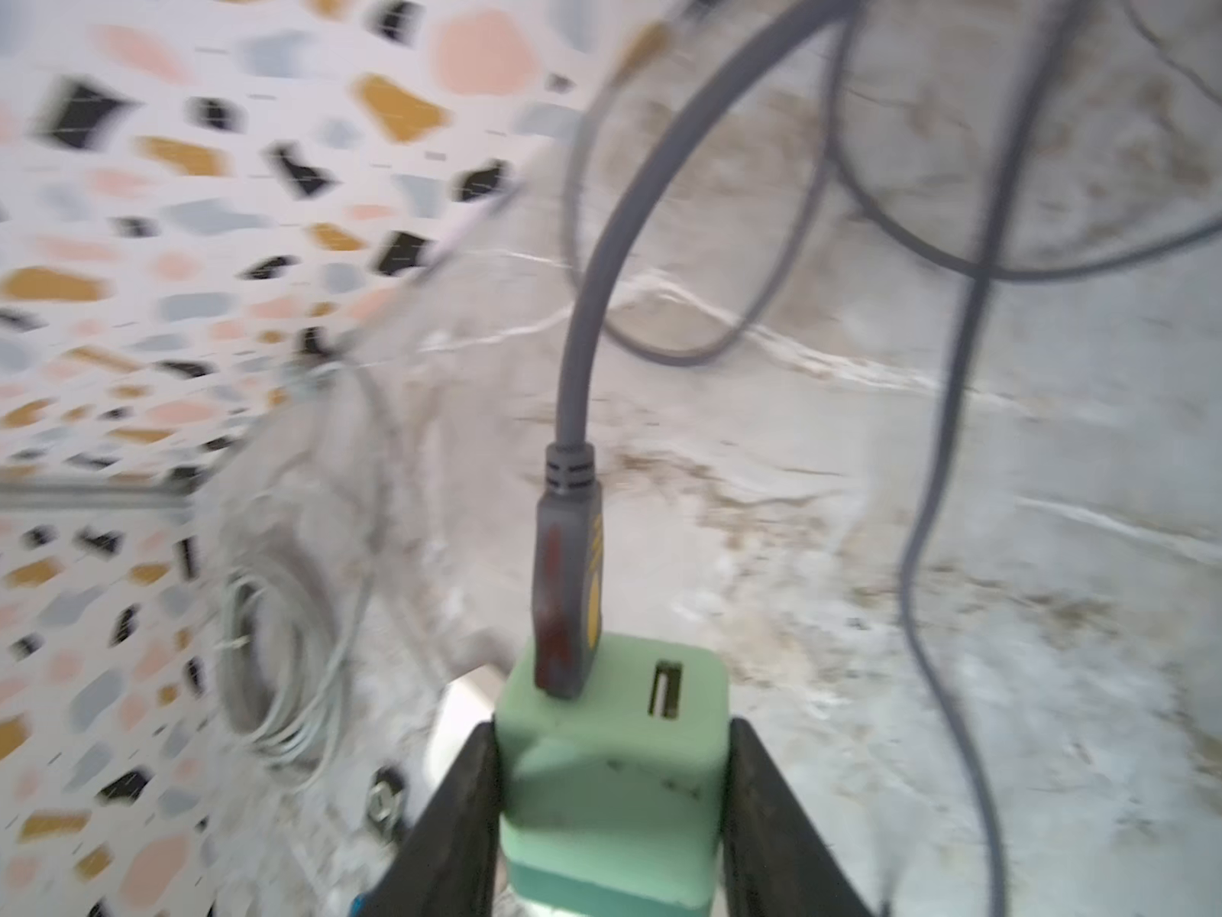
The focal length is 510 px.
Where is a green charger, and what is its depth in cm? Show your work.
Pixel: (615, 762)
Opposite edges: (502, 774), (725, 774)
Apparent span = 725 - 502 = 223 px
Real span ≈ 3.7 cm
Depth = focal length · real span / apparent span = 510 · 3.7 / 223 = 8.5 cm
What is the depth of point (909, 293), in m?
0.225
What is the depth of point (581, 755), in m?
0.082
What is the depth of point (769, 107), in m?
0.266
